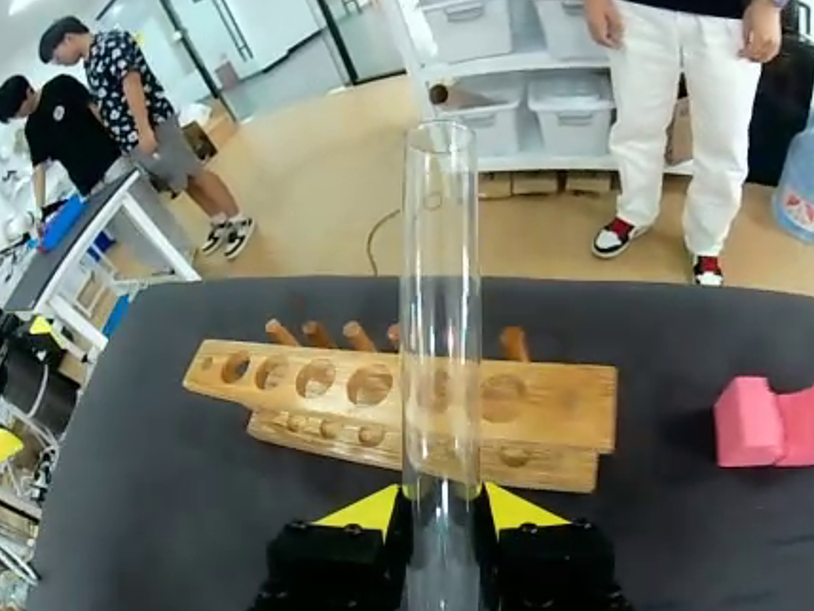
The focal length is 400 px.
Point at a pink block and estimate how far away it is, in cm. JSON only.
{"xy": [773, 424], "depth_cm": 16.6}
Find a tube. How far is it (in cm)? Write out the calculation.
Location: (439, 281)
Edges: (403, 427), (477, 427)
Size in the image = 477 - 403 = 74 px
Actual size ≈ 1.9 cm
Depth = focal length · actual size / size in the image = 400 · 1.9 / 74 = 10.3 cm
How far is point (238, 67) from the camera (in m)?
3.196
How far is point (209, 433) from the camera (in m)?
0.288
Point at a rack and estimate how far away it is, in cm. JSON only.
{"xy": [291, 384], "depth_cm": 18.8}
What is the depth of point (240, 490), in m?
0.254
